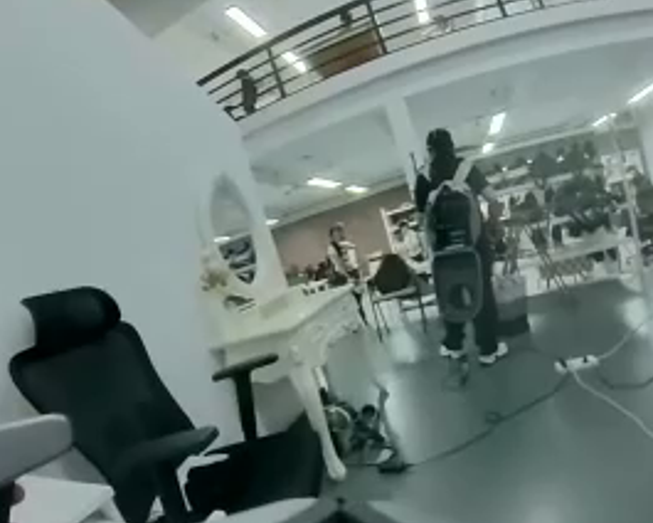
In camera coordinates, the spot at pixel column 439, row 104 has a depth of 3.86 meters.
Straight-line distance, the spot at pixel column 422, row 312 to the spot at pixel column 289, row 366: 2.47 meters.
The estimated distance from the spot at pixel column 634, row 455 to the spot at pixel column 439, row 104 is 3.73 meters.
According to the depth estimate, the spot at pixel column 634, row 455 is 1.00 meters from the camera.
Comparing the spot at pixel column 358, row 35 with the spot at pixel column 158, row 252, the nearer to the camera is the spot at pixel column 158, row 252.
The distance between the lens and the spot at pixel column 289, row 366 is 1.49 meters.
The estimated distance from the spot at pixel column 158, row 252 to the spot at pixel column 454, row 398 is 1.70 meters.
